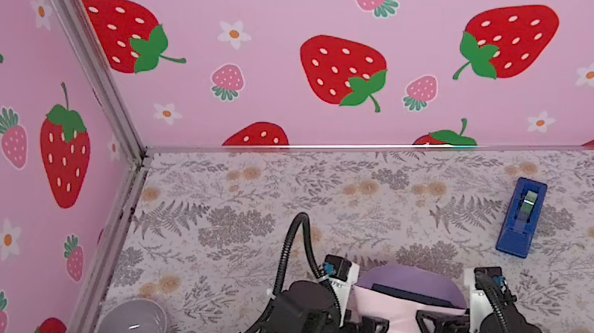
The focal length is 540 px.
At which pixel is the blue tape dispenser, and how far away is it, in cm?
(521, 219), 104.5 cm
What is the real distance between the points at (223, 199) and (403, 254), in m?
0.40
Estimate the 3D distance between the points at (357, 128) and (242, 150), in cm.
27.1
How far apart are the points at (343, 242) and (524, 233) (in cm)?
34.7
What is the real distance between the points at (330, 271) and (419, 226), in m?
0.40
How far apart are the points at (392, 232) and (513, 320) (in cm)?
46.8
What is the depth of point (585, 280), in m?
1.03
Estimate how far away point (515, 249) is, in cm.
104.7
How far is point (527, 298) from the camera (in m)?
1.00
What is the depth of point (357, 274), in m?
0.77
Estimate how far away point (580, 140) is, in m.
1.28
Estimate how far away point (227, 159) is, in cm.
122.8
